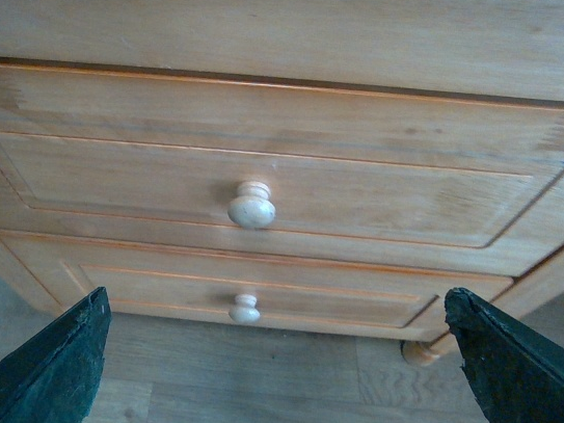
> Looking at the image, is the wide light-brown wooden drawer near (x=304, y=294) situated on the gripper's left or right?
right
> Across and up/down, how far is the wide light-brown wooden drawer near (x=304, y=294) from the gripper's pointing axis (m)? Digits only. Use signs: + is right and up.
(0.044, -0.160)
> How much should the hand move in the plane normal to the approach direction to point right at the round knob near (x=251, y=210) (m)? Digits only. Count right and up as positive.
(-0.002, -0.040)
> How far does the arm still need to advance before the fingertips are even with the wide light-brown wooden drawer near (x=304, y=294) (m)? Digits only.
0.178
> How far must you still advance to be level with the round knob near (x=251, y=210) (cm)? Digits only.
10.9
